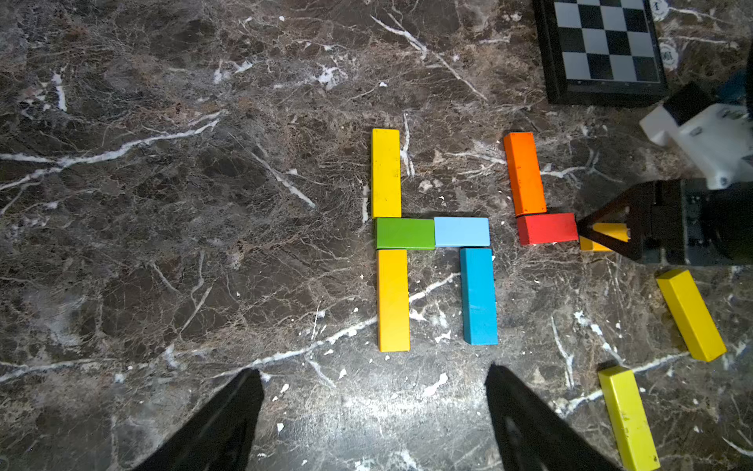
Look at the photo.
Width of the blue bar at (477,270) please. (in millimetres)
33 millimetres
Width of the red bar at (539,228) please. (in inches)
1.2 inches
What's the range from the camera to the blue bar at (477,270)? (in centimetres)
27.2 centimetres
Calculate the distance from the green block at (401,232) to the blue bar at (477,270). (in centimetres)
8.7 centimetres
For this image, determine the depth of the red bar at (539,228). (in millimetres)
288 millimetres
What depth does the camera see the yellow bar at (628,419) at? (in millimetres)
268 millimetres
